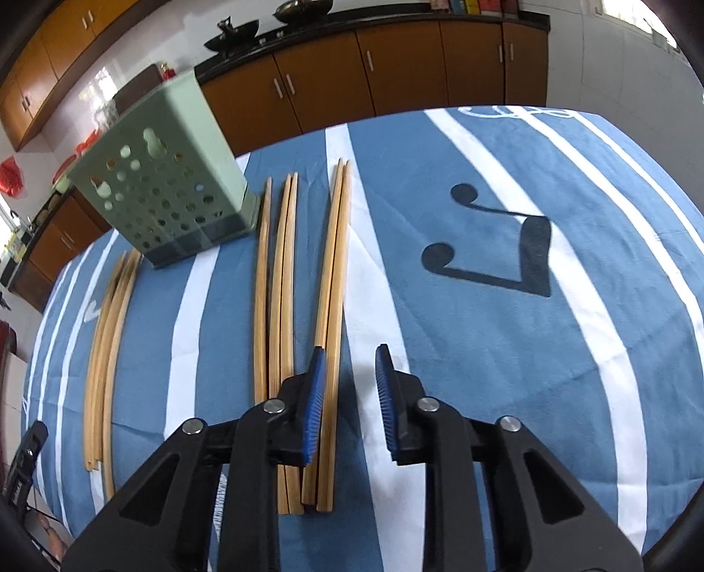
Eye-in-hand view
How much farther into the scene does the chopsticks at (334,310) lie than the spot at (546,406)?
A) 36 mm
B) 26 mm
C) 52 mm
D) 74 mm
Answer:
C
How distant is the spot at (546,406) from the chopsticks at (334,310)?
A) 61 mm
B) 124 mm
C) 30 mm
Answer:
B
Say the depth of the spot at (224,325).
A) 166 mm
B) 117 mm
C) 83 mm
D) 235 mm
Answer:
A
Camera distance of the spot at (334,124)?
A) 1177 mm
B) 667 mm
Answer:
A
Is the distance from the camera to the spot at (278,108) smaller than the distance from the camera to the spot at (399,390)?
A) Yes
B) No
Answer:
B
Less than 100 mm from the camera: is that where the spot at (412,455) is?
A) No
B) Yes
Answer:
B
